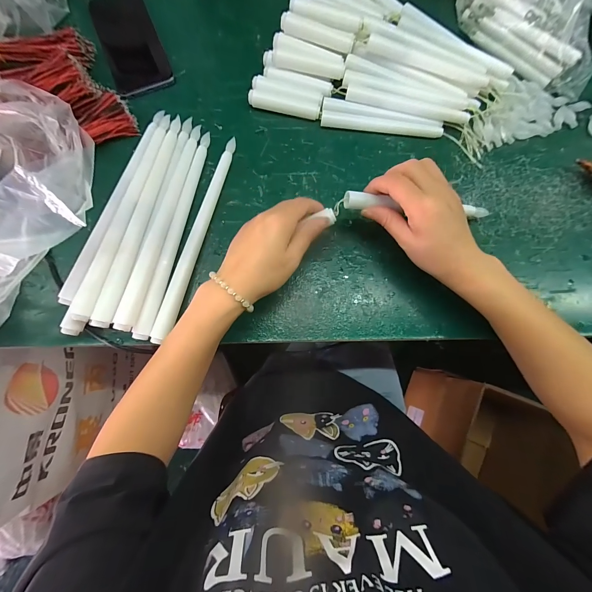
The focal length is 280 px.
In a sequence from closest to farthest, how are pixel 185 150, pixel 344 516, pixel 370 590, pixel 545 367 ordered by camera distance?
pixel 370 590 → pixel 344 516 → pixel 545 367 → pixel 185 150

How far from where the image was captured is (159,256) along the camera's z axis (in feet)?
1.004

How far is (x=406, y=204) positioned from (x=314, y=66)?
0.225 m

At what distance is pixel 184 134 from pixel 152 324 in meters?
0.228

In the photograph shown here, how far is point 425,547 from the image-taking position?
199 mm

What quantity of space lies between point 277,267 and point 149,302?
0.495ft

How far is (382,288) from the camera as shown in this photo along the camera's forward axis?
1.047ft

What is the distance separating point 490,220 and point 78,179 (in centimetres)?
43.7

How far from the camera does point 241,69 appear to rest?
369 mm

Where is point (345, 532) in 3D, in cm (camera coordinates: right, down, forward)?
(3.9, 18.3, 21.7)

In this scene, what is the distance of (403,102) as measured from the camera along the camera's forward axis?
33.9 cm

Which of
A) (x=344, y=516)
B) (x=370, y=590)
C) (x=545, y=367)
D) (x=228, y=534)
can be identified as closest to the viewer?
(x=370, y=590)

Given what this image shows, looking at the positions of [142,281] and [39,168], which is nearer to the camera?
[39,168]

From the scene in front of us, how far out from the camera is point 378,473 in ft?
0.951

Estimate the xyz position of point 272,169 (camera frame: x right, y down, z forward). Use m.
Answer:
(-0.028, -0.155, 0.344)

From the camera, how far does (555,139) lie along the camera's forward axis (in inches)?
13.79

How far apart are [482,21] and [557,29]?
0.275ft

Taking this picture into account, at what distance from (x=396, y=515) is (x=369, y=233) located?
0.271 metres

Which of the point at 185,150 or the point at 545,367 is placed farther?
the point at 185,150

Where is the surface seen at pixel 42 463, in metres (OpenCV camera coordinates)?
(-0.434, 0.286, 0.479)

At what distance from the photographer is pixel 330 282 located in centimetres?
32.0

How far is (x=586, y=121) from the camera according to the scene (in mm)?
353

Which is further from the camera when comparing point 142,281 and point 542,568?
point 142,281
